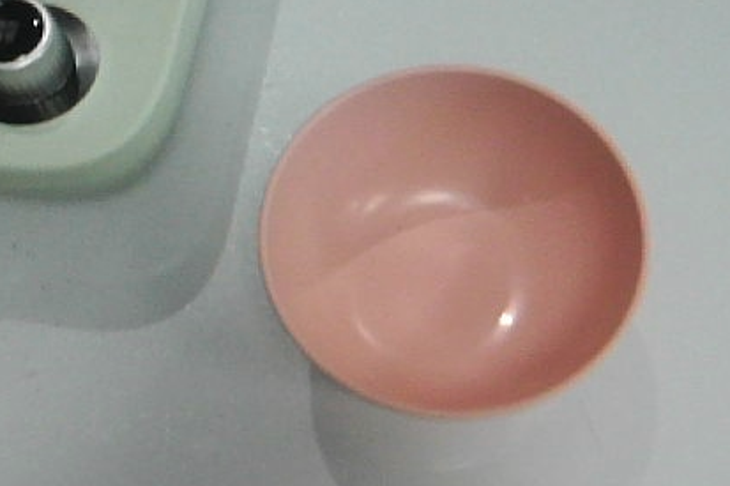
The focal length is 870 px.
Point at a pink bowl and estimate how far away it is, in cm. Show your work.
Location: (455, 220)
Opposite edges: (453, 68), (453, 416)
Apparent span = 416 - 68 = 348 px
Physical span ≈ 12.5 cm
Depth = focal length * physical span / apparent span = 870 * 12.5 / 348 = 31.2 cm
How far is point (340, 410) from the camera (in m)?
0.34
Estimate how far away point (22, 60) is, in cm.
29.6
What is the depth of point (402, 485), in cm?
33.4
